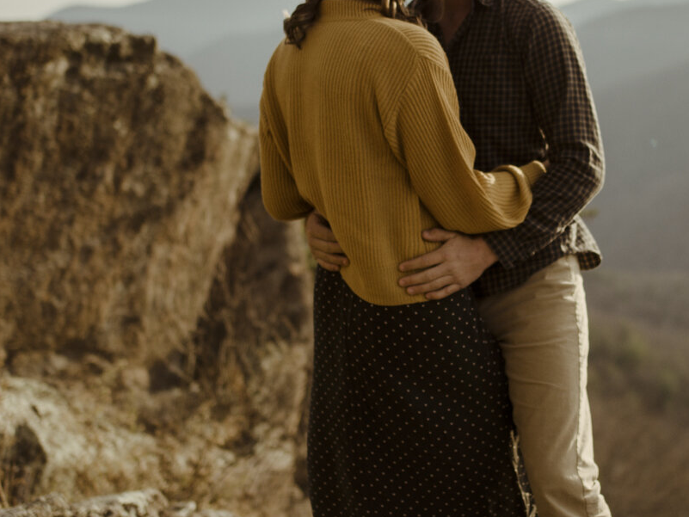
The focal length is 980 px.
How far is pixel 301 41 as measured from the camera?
247 centimetres

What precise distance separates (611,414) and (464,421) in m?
35.4

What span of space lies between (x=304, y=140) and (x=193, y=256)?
4.86m

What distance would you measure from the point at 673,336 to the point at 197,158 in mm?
54898

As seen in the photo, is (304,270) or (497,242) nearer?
(497,242)

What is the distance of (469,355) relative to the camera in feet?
8.33

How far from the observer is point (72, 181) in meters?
6.21

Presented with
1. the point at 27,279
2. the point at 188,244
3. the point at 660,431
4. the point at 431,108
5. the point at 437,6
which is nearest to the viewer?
the point at 431,108

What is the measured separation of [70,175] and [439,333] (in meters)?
4.19

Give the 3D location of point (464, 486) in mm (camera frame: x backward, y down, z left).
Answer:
(-2625, 609, -325)

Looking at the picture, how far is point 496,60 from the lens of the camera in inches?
102

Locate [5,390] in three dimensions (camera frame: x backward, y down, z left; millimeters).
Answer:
(-5687, 713, 1813)

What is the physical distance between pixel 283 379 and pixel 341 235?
17.4ft

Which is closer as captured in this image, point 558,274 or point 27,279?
point 558,274

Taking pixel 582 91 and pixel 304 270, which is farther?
pixel 304 270

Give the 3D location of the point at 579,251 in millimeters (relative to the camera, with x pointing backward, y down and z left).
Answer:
(-2665, -19, -655)

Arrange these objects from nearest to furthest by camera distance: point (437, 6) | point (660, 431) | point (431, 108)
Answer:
1. point (431, 108)
2. point (437, 6)
3. point (660, 431)

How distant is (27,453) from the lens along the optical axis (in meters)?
5.42

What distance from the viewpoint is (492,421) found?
2.60m

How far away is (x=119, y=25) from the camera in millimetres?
6766

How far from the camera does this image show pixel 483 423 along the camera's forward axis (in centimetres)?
259

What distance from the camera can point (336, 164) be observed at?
243 cm

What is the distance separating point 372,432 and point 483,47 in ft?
3.55
